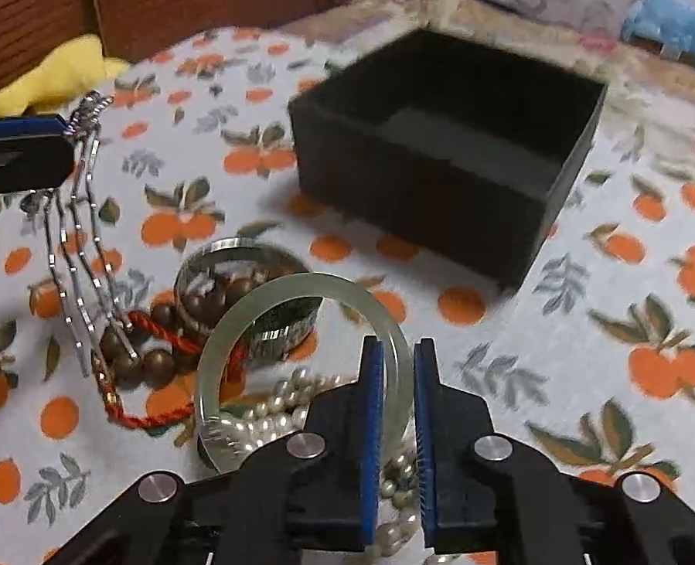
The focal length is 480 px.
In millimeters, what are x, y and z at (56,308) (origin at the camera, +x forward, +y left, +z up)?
(211, 149, -17)

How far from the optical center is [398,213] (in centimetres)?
21.6

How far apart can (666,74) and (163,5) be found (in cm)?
125.9

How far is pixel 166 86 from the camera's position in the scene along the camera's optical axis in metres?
0.353

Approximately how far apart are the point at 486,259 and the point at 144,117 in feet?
0.893

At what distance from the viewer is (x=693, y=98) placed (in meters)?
0.902

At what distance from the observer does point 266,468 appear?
3.02 inches

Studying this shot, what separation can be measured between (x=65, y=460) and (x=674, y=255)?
0.307 meters

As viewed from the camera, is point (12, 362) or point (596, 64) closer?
point (12, 362)

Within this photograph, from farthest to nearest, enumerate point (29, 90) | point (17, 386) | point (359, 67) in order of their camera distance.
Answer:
point (29, 90), point (359, 67), point (17, 386)

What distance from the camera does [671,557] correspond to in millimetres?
48

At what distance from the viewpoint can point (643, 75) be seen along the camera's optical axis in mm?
971

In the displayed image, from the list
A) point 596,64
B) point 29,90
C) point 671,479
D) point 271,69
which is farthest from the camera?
point 596,64

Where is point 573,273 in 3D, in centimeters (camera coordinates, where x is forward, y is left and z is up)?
(21.0, -10.7, 0.3)

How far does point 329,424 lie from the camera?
9.3 cm

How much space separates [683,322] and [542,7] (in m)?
2.044

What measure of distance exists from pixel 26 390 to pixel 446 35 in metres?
0.304

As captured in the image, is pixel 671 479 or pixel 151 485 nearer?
pixel 151 485

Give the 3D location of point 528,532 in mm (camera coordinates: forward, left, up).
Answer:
(60, -25, -38)

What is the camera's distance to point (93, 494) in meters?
0.152

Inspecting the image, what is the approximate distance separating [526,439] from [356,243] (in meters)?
0.120

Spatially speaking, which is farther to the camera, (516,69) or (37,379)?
(516,69)

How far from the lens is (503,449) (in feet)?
0.257
